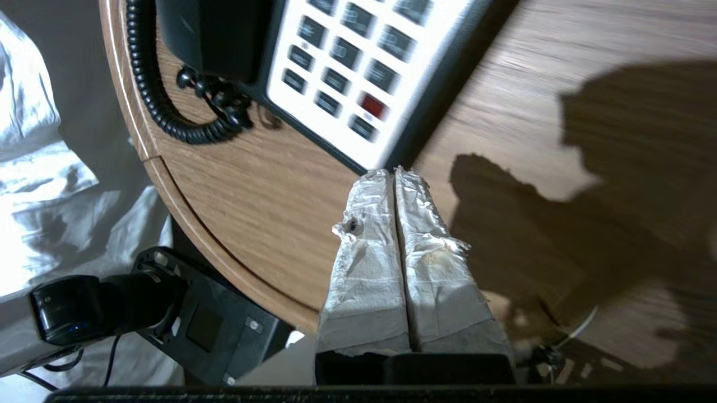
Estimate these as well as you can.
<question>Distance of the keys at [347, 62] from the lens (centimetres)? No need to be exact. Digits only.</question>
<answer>15</answer>
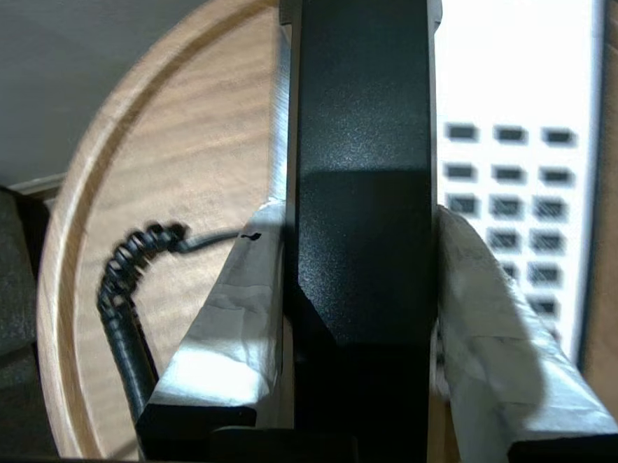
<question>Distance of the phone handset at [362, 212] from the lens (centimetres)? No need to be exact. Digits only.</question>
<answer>12</answer>
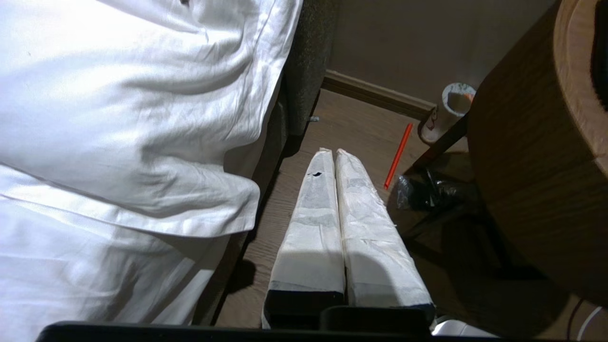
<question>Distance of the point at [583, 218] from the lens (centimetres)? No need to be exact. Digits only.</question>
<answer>28</answer>
